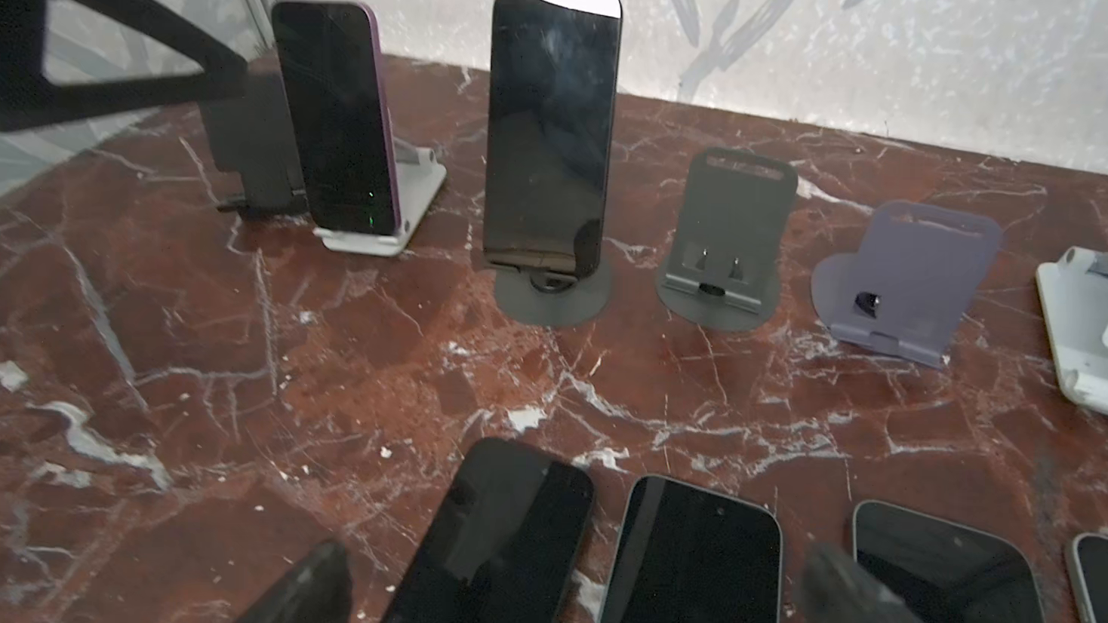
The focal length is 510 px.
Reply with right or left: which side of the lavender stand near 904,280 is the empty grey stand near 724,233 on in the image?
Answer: Left.
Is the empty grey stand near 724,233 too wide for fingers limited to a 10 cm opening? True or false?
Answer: False.
